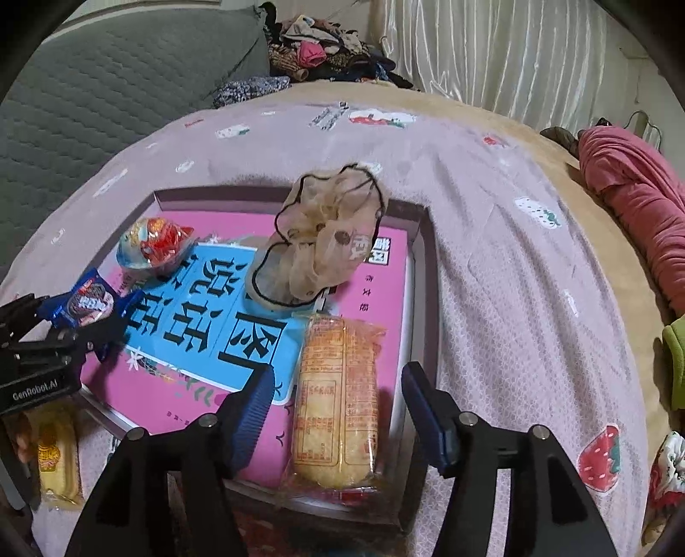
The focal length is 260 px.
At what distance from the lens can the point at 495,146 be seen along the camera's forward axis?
1.349 ft

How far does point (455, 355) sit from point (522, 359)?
55 millimetres

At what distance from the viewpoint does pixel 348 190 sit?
15.6 centimetres

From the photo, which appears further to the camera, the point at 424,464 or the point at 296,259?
the point at 296,259

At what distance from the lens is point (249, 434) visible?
0.260 ft

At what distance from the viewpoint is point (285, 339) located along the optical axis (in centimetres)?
16.3

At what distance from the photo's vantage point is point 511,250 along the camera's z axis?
21.4cm

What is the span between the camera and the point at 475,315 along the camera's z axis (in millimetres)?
171

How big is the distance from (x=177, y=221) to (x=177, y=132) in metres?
0.45

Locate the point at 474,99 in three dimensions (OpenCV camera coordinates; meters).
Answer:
(1.124, -1.673, 1.506)

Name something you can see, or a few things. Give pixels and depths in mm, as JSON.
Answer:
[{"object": "yellow cake packet", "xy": [338, 398], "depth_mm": 113}]

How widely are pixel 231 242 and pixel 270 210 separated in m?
0.05

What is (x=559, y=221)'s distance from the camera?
25.9cm

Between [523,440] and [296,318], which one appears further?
[296,318]

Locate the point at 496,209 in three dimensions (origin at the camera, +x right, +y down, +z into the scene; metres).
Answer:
(0.180, -0.104, 0.252)

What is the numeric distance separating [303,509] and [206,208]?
279mm

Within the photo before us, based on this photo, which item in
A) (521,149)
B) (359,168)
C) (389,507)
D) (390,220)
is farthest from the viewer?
(521,149)

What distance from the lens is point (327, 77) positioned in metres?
1.14
